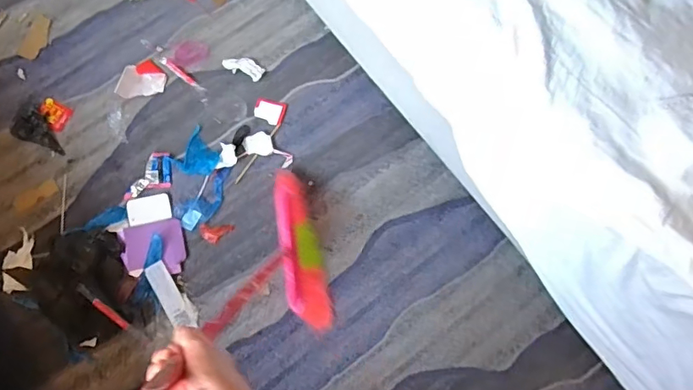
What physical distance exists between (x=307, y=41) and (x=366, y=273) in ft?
1.97

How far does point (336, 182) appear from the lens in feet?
4.04

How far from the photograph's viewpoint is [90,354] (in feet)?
3.42

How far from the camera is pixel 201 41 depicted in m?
1.23

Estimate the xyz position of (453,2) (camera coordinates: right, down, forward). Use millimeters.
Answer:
(171, -325, 879)

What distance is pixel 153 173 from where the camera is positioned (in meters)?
1.13

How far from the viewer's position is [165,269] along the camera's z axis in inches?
43.19

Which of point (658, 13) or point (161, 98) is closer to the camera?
point (658, 13)

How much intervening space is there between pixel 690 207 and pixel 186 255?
91.8 centimetres

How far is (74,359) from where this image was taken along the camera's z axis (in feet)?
3.40

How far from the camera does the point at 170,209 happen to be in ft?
3.70

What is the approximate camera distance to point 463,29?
2.924ft

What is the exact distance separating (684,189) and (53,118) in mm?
1231

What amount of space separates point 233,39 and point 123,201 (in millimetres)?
496

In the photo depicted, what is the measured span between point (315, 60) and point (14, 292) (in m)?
0.89

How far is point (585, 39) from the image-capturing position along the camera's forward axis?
84.7 centimetres

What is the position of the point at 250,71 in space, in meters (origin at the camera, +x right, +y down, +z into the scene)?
(-0.246, -0.309, 1.232)

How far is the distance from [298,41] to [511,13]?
0.59 metres

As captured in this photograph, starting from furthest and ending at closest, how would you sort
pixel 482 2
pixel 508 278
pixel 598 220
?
pixel 508 278
pixel 598 220
pixel 482 2

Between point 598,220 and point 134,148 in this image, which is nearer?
point 598,220

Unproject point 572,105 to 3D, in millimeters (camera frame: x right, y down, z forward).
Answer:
(338, -139, 840)

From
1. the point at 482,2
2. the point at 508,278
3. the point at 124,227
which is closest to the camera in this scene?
the point at 482,2

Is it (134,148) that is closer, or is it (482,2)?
(482,2)
